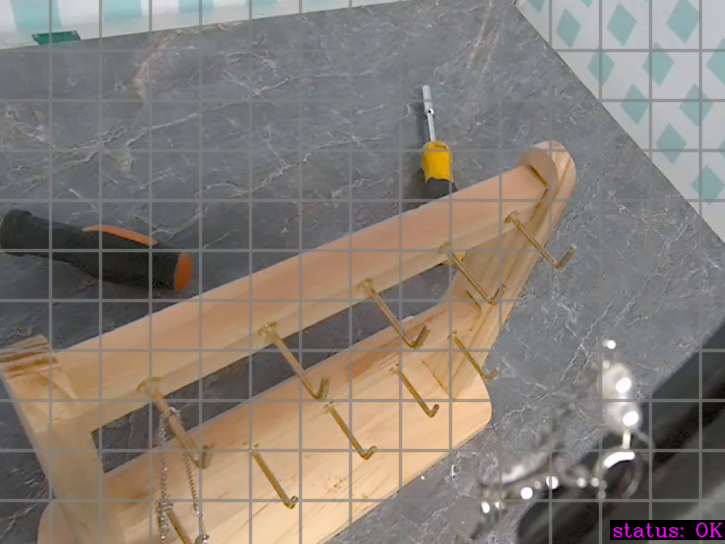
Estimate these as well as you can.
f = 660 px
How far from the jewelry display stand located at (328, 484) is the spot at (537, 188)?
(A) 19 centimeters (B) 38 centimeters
(A) 19 centimeters
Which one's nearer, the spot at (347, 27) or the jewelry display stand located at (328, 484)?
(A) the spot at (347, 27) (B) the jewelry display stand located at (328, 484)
(B) the jewelry display stand located at (328, 484)
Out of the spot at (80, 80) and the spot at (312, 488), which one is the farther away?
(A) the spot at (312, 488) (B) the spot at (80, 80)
(B) the spot at (80, 80)
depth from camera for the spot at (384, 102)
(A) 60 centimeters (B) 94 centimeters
(A) 60 centimeters
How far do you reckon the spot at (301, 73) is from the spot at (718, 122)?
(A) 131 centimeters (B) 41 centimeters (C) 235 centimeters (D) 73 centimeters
(B) 41 centimeters
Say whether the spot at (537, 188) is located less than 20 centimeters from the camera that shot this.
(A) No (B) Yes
(A) No
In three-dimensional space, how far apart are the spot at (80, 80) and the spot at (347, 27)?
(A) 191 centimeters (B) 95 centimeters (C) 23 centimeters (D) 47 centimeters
(C) 23 centimeters
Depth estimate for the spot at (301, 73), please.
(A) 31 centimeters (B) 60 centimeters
(B) 60 centimeters
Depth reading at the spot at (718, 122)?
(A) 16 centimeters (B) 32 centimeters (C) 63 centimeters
(C) 63 centimeters
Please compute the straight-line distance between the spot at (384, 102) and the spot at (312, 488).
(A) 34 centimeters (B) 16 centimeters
(A) 34 centimeters
